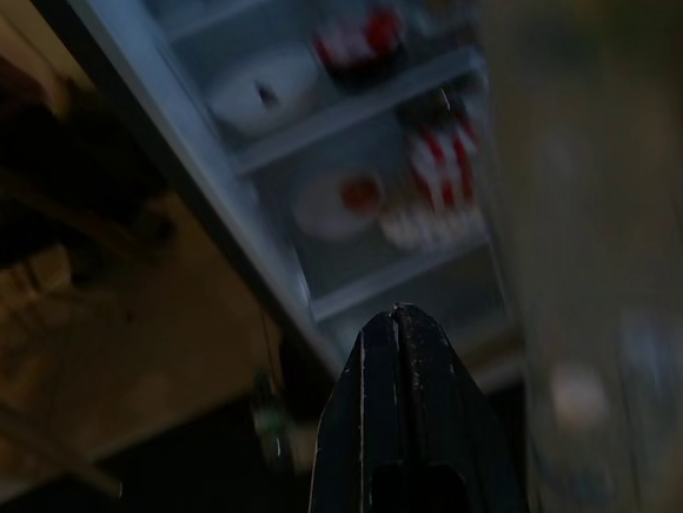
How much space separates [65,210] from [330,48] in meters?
0.81

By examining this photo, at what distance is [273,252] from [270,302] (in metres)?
0.06

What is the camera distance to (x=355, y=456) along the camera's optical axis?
7.0cm

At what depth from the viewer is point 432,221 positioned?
61.8cm

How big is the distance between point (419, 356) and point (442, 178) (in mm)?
519

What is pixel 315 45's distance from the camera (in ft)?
1.63

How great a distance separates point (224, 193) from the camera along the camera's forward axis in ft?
1.47

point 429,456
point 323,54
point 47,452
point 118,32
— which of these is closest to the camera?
point 429,456

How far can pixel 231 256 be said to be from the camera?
1.524 ft

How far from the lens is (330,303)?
2.046 ft

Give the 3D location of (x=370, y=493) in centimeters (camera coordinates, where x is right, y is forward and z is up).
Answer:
(0.4, 6.4, -3.2)

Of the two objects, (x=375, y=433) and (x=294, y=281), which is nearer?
(x=375, y=433)

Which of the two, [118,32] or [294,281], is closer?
[118,32]

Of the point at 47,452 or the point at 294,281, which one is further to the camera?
the point at 47,452

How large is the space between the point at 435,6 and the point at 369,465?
0.51 meters

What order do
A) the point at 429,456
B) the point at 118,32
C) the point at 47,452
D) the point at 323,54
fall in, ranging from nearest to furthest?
the point at 429,456 → the point at 118,32 → the point at 323,54 → the point at 47,452

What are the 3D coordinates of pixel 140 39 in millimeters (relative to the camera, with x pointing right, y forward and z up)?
(-172, 399, 186)

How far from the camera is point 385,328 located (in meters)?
0.10

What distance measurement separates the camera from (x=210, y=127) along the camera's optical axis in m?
0.50

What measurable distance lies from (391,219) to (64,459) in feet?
2.28

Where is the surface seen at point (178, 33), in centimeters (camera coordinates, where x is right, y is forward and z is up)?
(-16.6, 47.1, 22.6)

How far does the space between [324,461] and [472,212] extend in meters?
0.57

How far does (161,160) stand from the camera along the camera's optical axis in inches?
15.73
